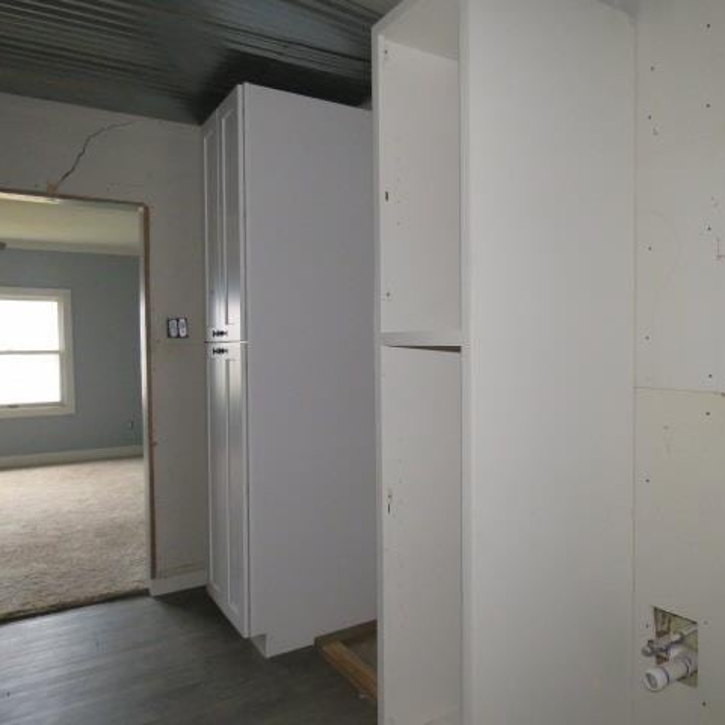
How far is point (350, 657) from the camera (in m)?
2.377
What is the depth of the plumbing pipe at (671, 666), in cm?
126.5
